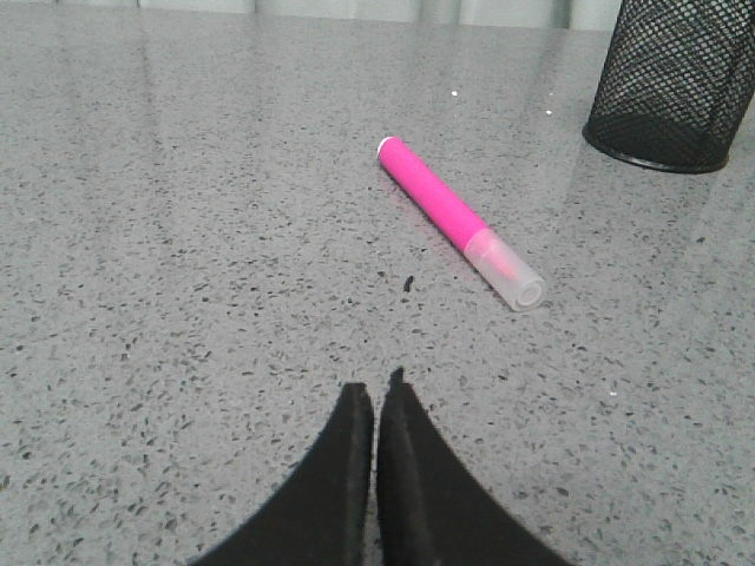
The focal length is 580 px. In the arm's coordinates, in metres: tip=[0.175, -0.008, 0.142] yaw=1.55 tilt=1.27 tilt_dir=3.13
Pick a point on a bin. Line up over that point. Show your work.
Bin: pixel (675, 86)
Spot straight below the gripper: (373, 535)
Gap right in the picture ≈ 0.154 m
Gap up in the picture ≈ 0.225 m
Picture right, in the arm's axes = (cos(yaw), sin(yaw)) = (cos(1.55), sin(1.55)) = (0.021, 1.000)
Picture up, in the arm's axes = (-sin(yaw), cos(yaw)) = (-1.000, 0.021)
Move = gap right × picture right + gap up × picture up = 0.154 × (0.021, 1.000) + 0.225 × (-1.000, 0.021) = (-0.222, 0.159) m
New position = tip + move = (0.175, -0.008) + (-0.222, 0.159) = (-0.047, 0.151) m
Distance to move = √((-0.222)² + 0.159²) = 0.273 m
Lined up before the move (within 0.02 m)? 0.273 ≥ 0.02, so no
